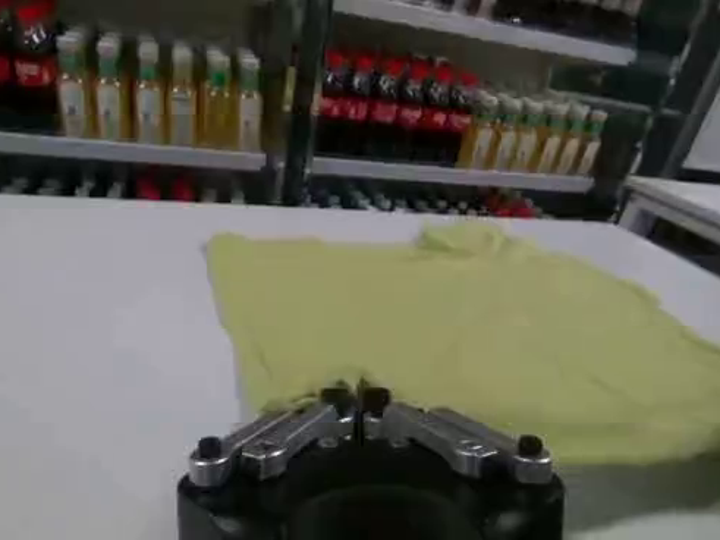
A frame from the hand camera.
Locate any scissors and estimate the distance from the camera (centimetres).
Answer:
Not in view
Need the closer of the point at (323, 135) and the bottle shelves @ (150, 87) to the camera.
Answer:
The bottle shelves @ (150, 87)
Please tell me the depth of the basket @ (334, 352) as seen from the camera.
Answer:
No basket visible
